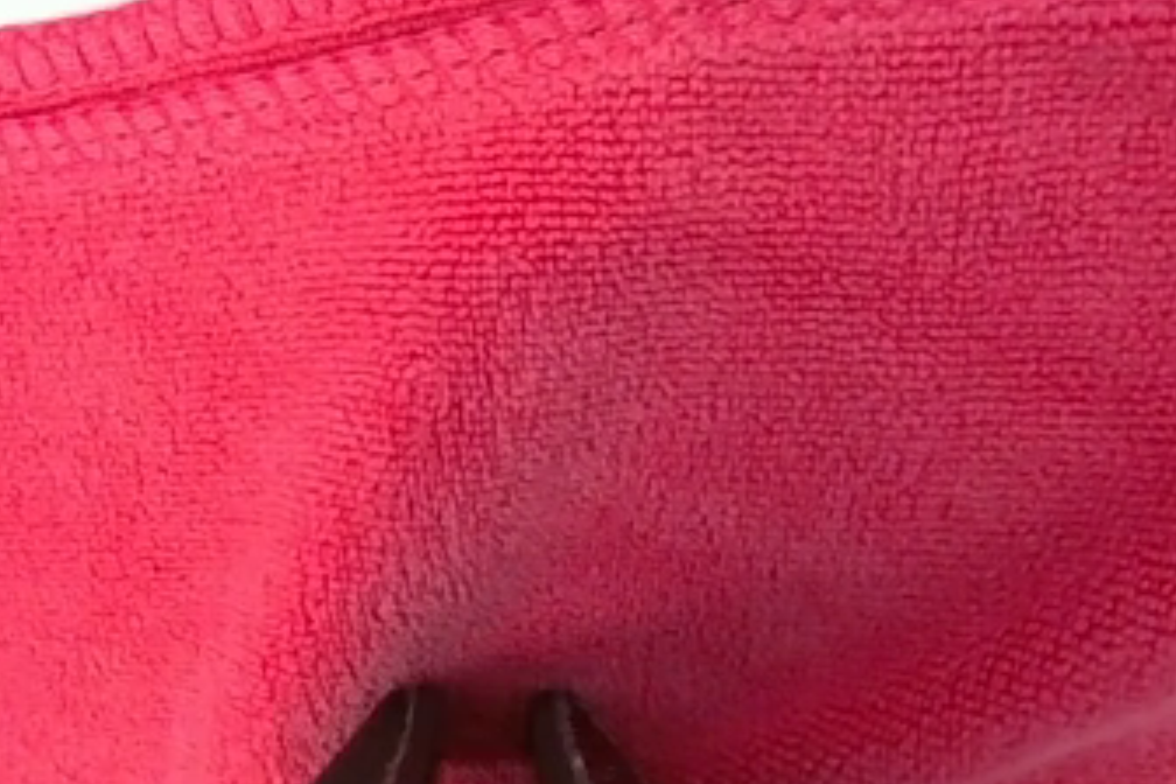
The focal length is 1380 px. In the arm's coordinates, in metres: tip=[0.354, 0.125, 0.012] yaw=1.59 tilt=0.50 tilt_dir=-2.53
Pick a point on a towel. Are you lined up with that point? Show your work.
Towel: at (925, 299)
Where the gripper would land: (490, 711)
Error right in the image ≈ 0.039 m
Error up in the image ≈ 0.049 m
Image right, in the arm's axes = (cos(yaw), sin(yaw)) = (cos(1.59), sin(1.59)) = (-0.019, 1.000)
Image up, in the arm's axes = (-sin(yaw), cos(yaw)) = (-1.000, -0.019)
Move = error right × image right + error up × image up = 0.039 × (-0.019, 1.000) + 0.049 × (-1.000, -0.019) = (-0.050, 0.038) m
Goal = tip + move = (0.354, 0.125) + (-0.050, 0.038) = (0.304, 0.163) m
Distance to move = √((-0.050)² + 0.038²) = 0.063 m
Lined up (within 0.02 m)? 0.063 ≥ 0.02, so no
